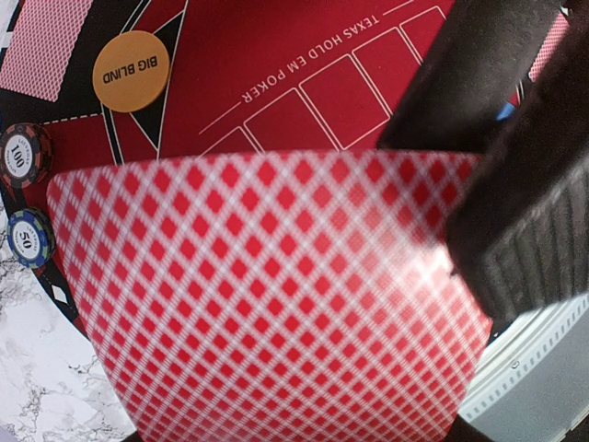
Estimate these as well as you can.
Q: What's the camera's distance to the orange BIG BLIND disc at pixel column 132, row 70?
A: About 142 millimeters.
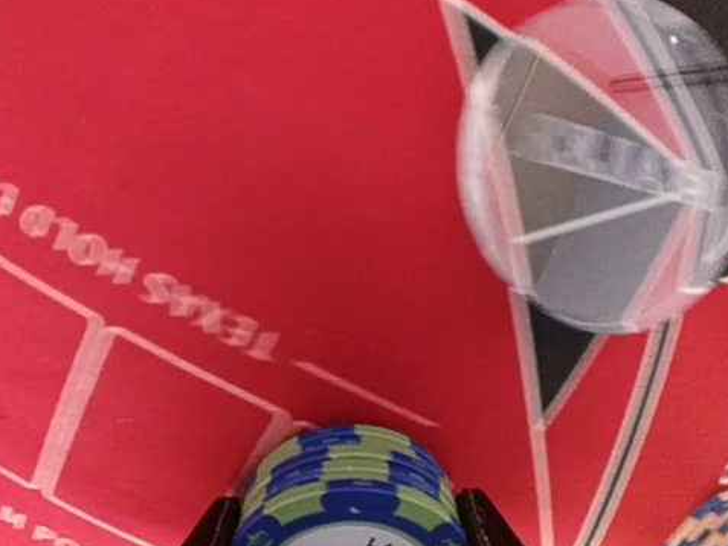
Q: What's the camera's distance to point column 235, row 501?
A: About 89 millimeters.
